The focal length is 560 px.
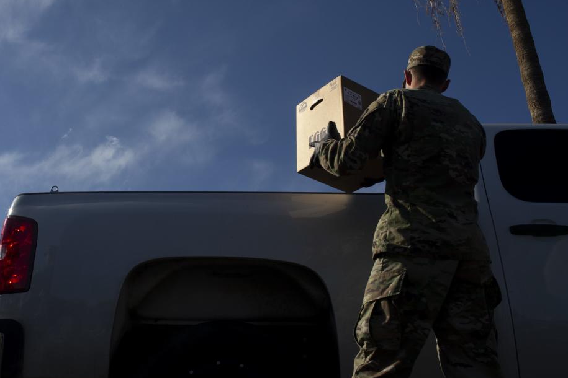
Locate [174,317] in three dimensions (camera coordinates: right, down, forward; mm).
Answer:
(-539, 636, 2771)

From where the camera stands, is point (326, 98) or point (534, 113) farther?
point (534, 113)

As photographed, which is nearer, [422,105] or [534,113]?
[422,105]

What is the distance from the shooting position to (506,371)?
249 centimetres

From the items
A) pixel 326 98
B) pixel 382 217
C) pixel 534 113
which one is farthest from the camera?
pixel 534 113

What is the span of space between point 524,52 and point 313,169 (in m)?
5.19

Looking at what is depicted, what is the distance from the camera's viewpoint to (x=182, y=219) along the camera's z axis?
2.69 meters

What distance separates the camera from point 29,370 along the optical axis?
2.45 m

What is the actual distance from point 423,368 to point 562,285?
75cm

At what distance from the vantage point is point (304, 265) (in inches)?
103

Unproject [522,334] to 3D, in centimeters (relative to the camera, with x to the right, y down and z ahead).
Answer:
(108, 66, 252)

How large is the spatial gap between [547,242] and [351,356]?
109 cm

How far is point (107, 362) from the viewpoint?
2.47 meters

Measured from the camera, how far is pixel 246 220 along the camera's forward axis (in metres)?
2.69

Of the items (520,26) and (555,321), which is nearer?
(555,321)

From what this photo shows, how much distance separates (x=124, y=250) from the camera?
2.61 metres

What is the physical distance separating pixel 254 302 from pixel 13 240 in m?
1.17

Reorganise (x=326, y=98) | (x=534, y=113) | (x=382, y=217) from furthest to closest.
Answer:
(x=534, y=113), (x=326, y=98), (x=382, y=217)

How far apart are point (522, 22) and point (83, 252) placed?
21.7 feet

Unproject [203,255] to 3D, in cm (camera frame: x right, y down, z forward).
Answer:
(-37, 31, 262)

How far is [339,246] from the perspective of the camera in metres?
2.67

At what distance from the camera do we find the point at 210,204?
2745 mm

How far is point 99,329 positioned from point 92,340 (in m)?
0.05
